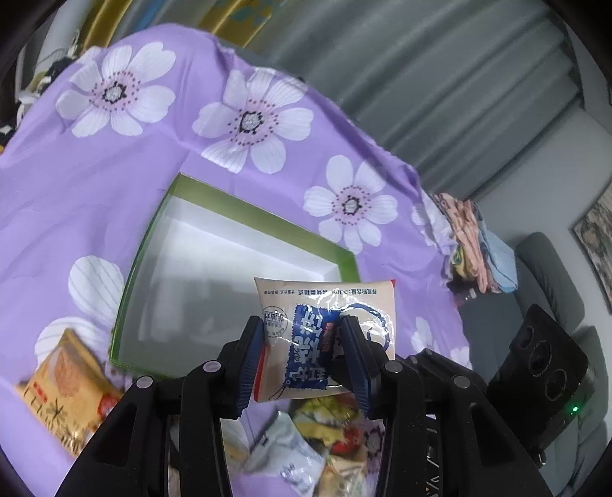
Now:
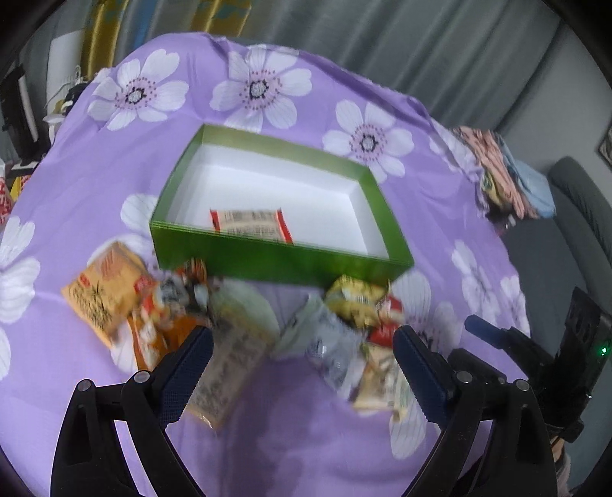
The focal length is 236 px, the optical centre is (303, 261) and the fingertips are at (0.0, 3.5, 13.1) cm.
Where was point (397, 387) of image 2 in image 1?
[354, 488]
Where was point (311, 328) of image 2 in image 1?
[283, 452]
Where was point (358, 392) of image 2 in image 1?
[319, 490]
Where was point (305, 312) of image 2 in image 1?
[276, 432]
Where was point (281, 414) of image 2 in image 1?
out of view
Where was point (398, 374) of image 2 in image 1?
[356, 479]
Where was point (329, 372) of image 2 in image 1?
[297, 486]
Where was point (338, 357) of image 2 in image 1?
[306, 475]
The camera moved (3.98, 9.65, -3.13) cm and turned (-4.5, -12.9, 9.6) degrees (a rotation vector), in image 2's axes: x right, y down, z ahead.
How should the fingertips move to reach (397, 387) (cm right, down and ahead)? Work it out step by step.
Same point in image 1: (354, 488)
Lens distortion: too large to triangulate
Estimated depth ~ 19.1 cm
Right of the camera ~ 9.1 cm
Down from the camera ~ 12.2 cm
From the fingertips = (right, down, depth) - fingertips = (9.1, 12.2, 19.1) - (0.0, 3.5, 13.1) = (9.1, 8.7, 6.0) cm
Between the fingers? no
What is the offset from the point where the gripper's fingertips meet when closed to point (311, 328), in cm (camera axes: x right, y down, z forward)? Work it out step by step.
Same point in image 1: (283, 452)
Lens distortion: too large to triangulate
Estimated depth ~ 19.9 cm
Right of the camera ~ 0.7 cm
Down from the camera ~ 5.8 cm
From the fingertips = (right, down, depth) - fingertips = (0.7, 5.8, 19.9) - (0.0, 3.5, 13.1) = (0.7, 2.3, 6.8) cm
Between the fingers? no
